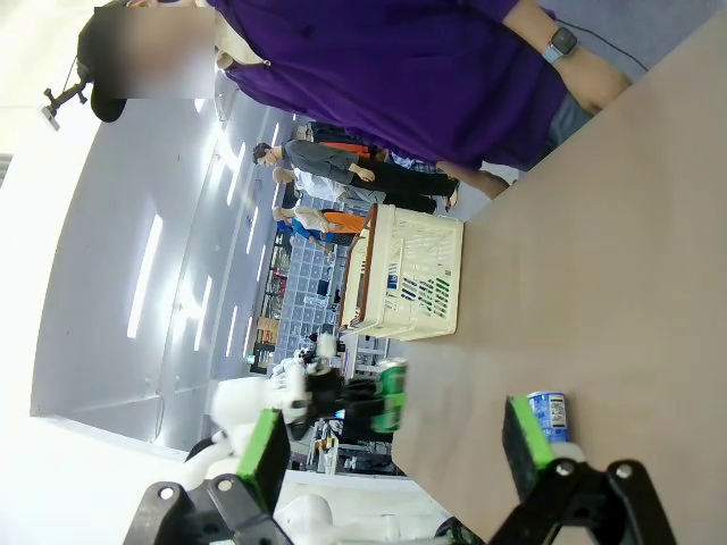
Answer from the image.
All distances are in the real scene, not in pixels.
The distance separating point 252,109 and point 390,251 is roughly 5.5 meters.
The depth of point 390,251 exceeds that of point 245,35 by 0.3 meters.
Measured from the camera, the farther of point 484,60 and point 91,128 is point 91,128.
